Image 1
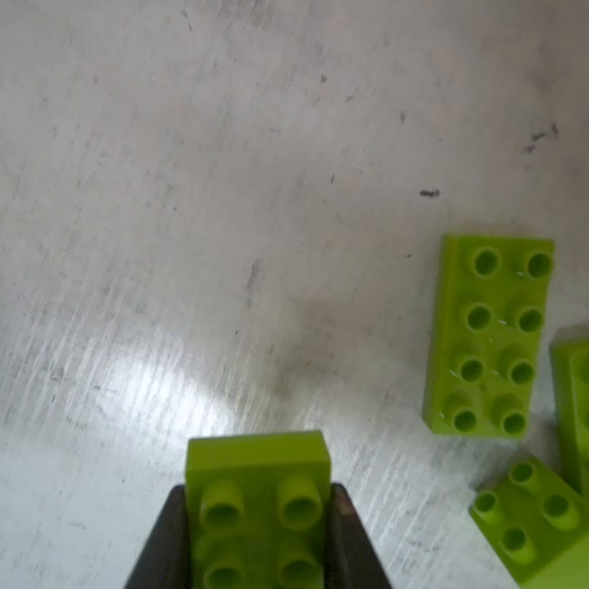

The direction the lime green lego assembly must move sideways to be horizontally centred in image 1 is left.
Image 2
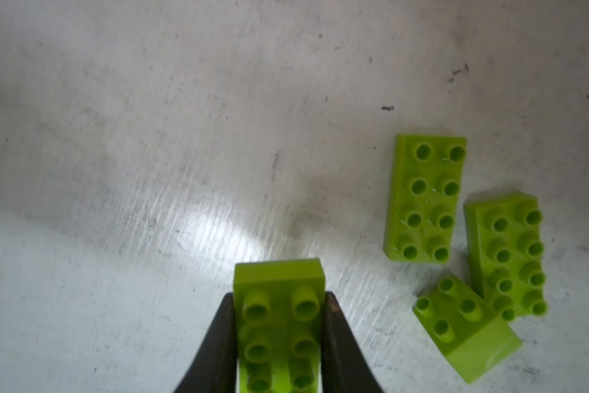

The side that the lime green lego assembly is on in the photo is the right.
